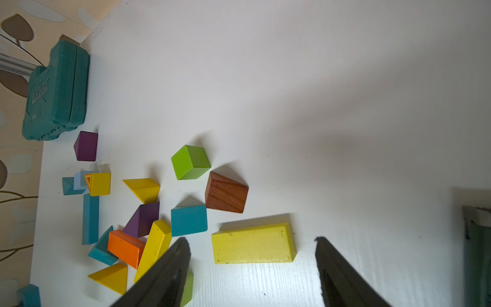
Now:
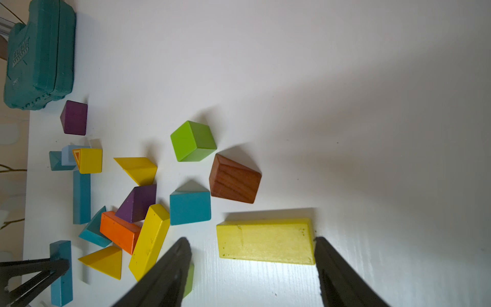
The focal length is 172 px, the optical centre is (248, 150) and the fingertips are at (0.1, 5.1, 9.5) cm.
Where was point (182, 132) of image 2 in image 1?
[181, 154]
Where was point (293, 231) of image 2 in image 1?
[274, 233]
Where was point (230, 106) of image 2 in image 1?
[222, 129]
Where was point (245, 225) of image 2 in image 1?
[235, 232]
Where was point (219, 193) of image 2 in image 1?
[212, 204]
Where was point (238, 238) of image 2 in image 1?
[230, 244]
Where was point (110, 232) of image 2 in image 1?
[117, 250]
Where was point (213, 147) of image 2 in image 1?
[208, 166]
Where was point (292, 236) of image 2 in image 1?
[273, 238]
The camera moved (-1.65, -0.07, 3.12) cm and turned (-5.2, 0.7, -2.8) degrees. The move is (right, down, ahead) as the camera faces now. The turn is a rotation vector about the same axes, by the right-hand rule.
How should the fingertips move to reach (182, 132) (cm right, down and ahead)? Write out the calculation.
Match in image 1: (181, 154)
Lens distortion: small
Corrected for the turn = (181, 154) rotated by (5.2, -0.7, 2.8) degrees = (179, 135)
Shift in x = 179 - 182 = -3 px, too small to triangulate
Depth by eye ≈ 17.3 cm
Right of the camera = (x - centre x) * depth / focal length = (182 - 248) * 17.3 / 172 = -6.6 cm
Down from the camera = (y - centre y) * depth / focal length = (132 - 150) * 17.3 / 172 = -1.8 cm
From the fingertips = (right, down, depth) - fingertips = (-6.6, -1.8, 17.3) - (0.1, 5.1, 9.5) = (-6.7, -6.9, 7.8) cm
Between the fingers? no
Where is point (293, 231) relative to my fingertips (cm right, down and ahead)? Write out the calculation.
Match in image 1: (274, 233)
Lens distortion: small
Corrected for the turn = (274, 233) rotated by (5.2, -0.7, 2.8) degrees = (267, 215)
Shift in x = 267 - 293 = -26 px
Pixels from centre = 267 - 248 = 19 px
Depth = (focal length * move right - pixels from centre * move ahead) / shift = (172 * (-1.65) - 19 * 3.12) / (-26) = (-283.8 - 59.28) / (-26) = -343.08 / (-26) = 13.2 cm
Right of the camera ≈ 3.5 cm
Down from the camera ≈ 5.8 cm
From the fingertips = (right, down, depth) - fingertips = (3.5, 5.8, 13.2) - (0.1, 5.1, 9.5) = (3.4, 0.7, 3.7) cm
Between the fingers? no
